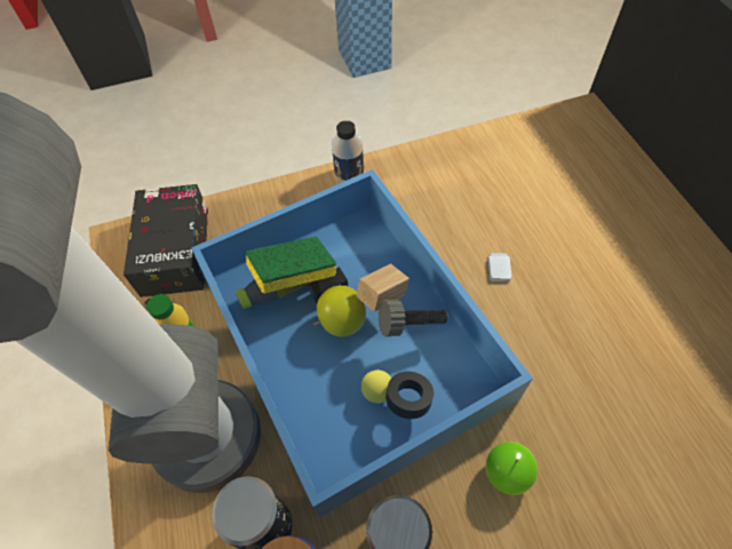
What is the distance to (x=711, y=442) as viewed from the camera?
698 mm

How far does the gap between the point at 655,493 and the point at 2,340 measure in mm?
700

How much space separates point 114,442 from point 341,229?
48.2 centimetres

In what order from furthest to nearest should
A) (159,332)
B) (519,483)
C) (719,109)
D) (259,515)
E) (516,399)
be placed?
(719,109) → (516,399) → (519,483) → (259,515) → (159,332)

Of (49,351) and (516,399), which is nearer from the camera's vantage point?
(49,351)

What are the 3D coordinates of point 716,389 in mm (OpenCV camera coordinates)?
(468, 154, 734)

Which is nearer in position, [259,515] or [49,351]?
[49,351]

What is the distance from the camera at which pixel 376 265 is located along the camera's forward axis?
0.85 m

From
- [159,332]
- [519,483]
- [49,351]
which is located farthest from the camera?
[519,483]

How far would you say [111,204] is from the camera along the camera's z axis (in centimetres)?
192.8

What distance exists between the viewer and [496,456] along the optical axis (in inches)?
25.52

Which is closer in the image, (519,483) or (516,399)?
(519,483)

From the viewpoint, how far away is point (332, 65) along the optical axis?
7.544 ft

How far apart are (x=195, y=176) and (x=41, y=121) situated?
5.655 feet

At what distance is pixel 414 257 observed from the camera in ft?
2.75

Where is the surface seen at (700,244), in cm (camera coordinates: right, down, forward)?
(52.4, -4.7, 86.0)

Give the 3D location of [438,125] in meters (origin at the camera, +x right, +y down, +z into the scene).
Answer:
(0.276, -0.568, 2.091)

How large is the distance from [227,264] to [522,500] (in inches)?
20.79

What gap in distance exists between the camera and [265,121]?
2.13 meters

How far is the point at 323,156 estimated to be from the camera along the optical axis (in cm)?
202.2

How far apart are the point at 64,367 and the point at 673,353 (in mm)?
742

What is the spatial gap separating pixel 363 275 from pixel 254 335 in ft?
0.61

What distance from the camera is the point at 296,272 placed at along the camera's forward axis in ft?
2.42
